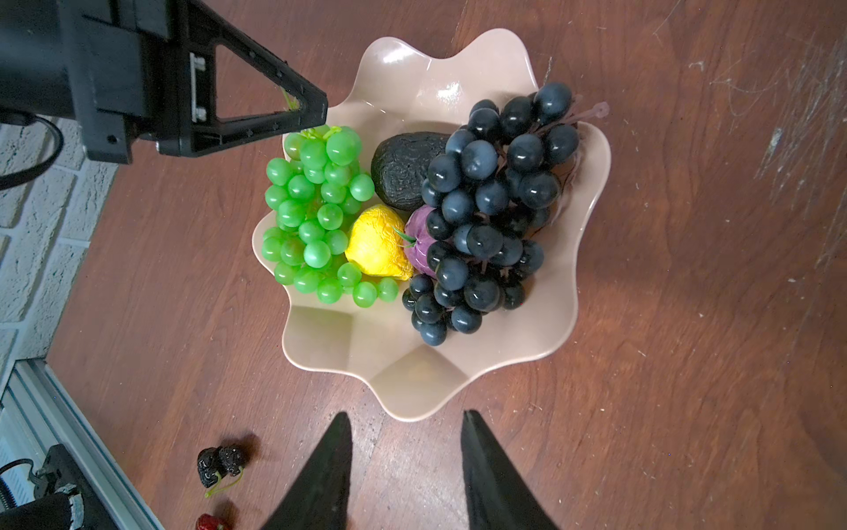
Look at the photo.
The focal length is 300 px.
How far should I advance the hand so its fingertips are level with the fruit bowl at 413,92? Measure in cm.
21 cm.
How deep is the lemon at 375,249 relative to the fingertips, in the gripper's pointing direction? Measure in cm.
14 cm.
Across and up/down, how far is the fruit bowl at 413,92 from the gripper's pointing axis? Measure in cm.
1 cm to the right; 9 cm up.
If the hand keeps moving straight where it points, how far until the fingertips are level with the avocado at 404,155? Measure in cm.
16 cm.
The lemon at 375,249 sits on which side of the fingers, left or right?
Left.
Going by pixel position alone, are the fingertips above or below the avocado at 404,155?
Below.
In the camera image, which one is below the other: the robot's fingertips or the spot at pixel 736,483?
The spot at pixel 736,483.
